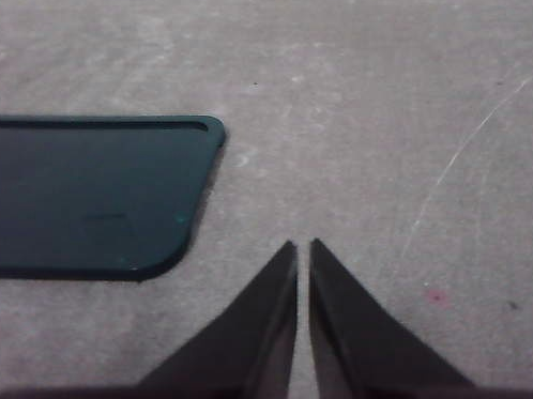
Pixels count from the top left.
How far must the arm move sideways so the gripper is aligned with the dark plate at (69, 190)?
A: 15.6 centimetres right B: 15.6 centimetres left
B: 15.6 centimetres left
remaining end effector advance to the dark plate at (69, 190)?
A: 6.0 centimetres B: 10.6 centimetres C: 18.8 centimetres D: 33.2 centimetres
C: 18.8 centimetres
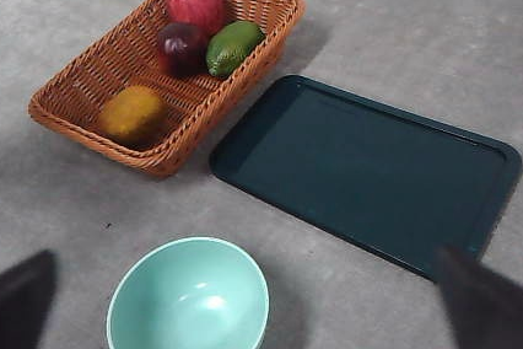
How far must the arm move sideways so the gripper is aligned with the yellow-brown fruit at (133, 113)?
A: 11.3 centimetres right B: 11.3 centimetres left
B: 11.3 centimetres left
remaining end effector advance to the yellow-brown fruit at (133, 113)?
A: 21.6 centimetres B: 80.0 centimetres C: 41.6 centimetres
C: 41.6 centimetres
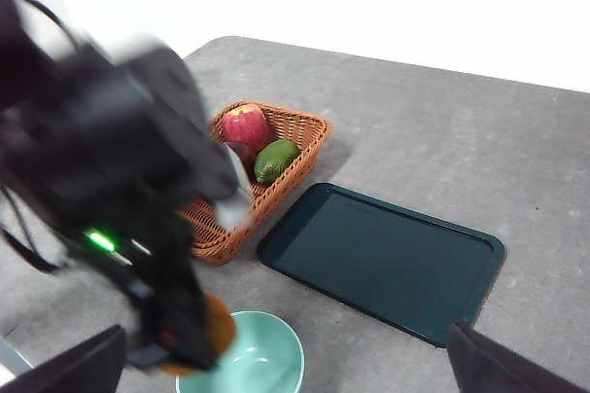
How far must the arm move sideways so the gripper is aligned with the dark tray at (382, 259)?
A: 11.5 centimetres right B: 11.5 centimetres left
A: 11.5 centimetres right
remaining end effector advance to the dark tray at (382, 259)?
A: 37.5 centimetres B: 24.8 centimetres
A: 37.5 centimetres
